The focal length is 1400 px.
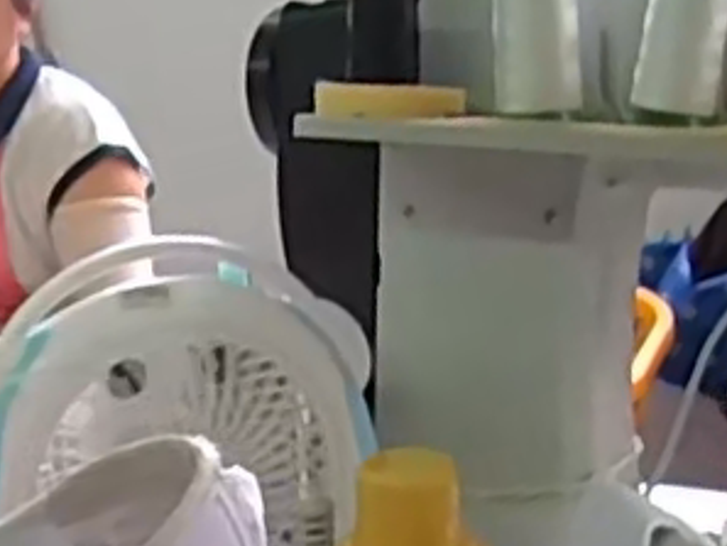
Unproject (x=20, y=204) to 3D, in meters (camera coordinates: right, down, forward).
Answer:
(-0.401, -0.081, 1.663)

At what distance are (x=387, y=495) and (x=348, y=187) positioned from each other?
269mm

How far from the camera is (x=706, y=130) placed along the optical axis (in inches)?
30.57

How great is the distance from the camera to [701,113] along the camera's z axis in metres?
0.79

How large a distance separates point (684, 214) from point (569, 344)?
126.4cm

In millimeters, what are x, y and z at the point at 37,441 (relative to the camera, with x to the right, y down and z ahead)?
(-180, 93, 796)

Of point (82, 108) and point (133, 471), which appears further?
point (82, 108)

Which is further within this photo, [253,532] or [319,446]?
[319,446]

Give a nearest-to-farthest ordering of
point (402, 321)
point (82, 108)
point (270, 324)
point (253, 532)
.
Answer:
point (253, 532) → point (270, 324) → point (402, 321) → point (82, 108)

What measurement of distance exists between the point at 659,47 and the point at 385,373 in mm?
303

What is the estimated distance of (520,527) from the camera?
908 mm

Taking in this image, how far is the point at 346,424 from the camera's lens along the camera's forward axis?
87.1 centimetres

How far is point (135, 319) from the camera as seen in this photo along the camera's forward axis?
2.688 ft

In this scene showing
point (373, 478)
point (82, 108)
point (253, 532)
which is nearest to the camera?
point (253, 532)

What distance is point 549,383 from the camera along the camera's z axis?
904mm

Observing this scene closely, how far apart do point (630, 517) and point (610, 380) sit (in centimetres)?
22.7

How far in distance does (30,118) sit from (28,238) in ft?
0.47

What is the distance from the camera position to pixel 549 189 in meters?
0.89

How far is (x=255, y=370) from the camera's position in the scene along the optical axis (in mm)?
848

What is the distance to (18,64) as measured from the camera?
1.69 m

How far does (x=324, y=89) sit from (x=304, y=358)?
0.542 feet

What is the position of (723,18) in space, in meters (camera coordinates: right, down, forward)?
(0.204, -0.144, 0.774)

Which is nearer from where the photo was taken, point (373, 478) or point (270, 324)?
point (373, 478)
